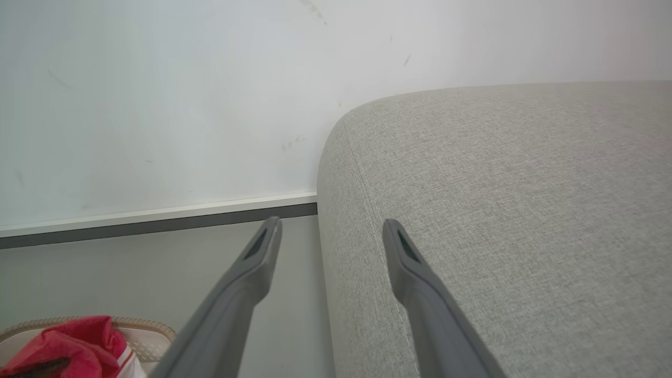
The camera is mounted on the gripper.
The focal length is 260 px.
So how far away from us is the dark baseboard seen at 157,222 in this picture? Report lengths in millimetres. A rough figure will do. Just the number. 612
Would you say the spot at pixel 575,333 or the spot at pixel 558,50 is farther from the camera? spot at pixel 558,50
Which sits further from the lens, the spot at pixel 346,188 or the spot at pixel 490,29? spot at pixel 490,29
